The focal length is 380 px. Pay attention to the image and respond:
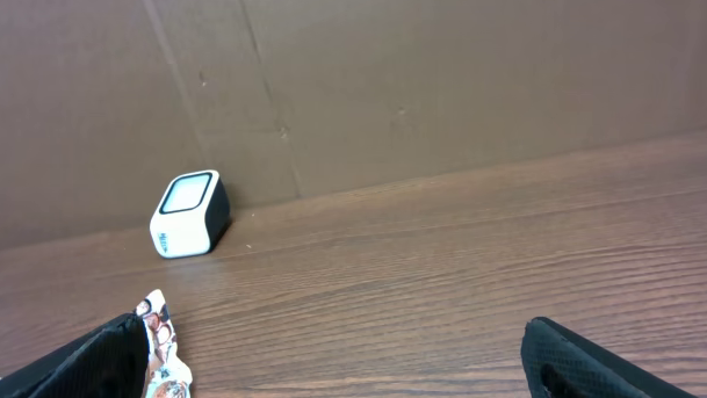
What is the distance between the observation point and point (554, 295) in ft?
1.111

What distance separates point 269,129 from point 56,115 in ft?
1.230

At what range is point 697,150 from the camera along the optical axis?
20.22 inches

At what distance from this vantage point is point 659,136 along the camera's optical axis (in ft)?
1.861

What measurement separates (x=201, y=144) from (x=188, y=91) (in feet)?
0.292

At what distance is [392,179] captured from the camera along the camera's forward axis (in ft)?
2.068

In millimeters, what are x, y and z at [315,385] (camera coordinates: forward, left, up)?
(305, 31, -152)

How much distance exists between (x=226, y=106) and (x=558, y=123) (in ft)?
1.681

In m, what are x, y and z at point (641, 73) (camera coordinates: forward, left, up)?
(0.530, -0.401, 0.175)

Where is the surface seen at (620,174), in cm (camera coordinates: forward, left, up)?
(49.9, -35.0, 3.2)

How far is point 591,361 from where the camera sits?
0.072 metres

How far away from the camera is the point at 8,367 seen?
0.407 m

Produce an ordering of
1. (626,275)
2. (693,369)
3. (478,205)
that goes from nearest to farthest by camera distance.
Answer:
(693,369), (626,275), (478,205)

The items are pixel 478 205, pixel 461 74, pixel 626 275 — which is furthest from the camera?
pixel 461 74

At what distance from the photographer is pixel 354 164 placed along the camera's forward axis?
0.623 m

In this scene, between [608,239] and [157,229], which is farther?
[157,229]

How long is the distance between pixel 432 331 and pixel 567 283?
0.435 ft

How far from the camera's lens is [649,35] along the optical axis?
50.8 centimetres

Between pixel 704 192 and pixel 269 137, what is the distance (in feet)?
1.865

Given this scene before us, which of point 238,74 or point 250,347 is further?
point 238,74

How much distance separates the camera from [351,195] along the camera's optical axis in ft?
2.034

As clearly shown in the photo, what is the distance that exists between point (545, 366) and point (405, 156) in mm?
536

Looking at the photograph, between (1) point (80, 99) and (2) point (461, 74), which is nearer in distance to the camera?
(2) point (461, 74)
